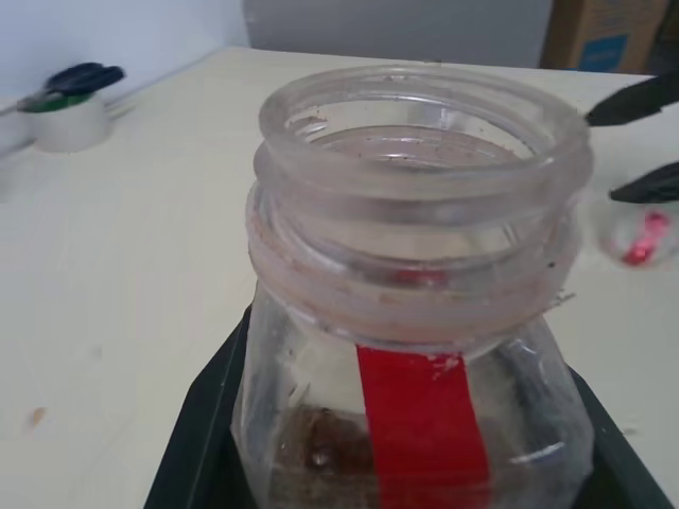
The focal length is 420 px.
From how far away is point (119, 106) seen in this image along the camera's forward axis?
556 mm

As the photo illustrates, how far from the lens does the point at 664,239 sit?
0.919 ft

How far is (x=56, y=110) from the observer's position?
450mm

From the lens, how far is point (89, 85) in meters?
0.471

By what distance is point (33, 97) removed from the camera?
0.465 meters

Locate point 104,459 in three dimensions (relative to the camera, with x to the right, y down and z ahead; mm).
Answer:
(-113, 97, 199)

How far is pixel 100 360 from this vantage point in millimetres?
244

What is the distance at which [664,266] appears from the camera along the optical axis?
265 millimetres

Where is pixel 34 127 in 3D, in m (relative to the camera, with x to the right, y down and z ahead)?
(-0.347, -0.149, 0.471)

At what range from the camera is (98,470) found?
0.196 meters

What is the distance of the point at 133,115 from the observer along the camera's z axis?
0.531 m

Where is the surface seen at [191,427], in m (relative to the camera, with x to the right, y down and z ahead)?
(-0.023, 0.026, 0.064)
